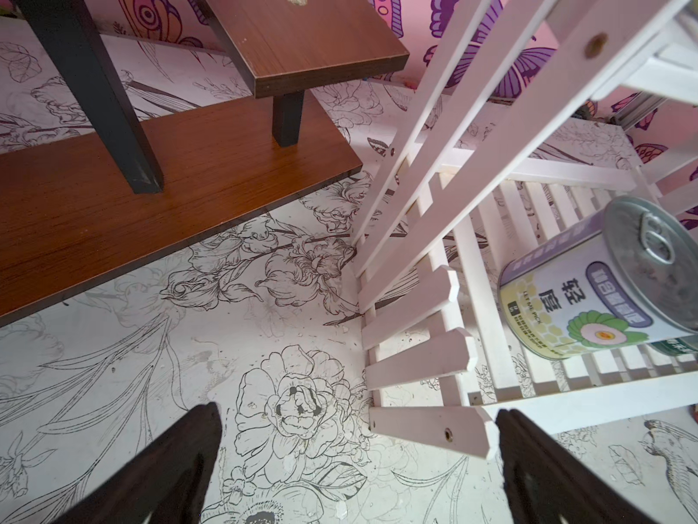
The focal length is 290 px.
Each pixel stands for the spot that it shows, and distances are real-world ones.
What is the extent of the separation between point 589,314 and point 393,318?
128 mm

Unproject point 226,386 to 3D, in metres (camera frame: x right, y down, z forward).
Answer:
(-0.109, 0.104, 0.269)

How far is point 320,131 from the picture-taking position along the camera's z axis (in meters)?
0.393

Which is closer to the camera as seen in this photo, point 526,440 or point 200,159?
point 526,440

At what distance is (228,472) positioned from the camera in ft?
0.806

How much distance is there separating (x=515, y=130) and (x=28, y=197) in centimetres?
39.7

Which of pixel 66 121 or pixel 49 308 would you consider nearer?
pixel 49 308

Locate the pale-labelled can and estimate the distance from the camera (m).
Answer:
(587, 295), 0.153 m

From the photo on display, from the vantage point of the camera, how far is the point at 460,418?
6.02 inches

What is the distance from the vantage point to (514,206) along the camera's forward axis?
25.3cm

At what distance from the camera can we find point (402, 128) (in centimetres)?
22.2

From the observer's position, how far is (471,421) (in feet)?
0.471

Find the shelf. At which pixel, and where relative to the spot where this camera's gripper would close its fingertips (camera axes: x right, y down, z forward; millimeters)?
[411, 295], offset (40, -27, 111)

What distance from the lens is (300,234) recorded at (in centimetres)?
34.3

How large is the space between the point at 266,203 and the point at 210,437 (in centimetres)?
26.6

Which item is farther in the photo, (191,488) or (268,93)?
(268,93)

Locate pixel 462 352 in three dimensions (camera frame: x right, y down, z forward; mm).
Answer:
(59, 44, 152)

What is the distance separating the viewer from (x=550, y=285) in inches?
6.78

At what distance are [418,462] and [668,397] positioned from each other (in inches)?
7.85
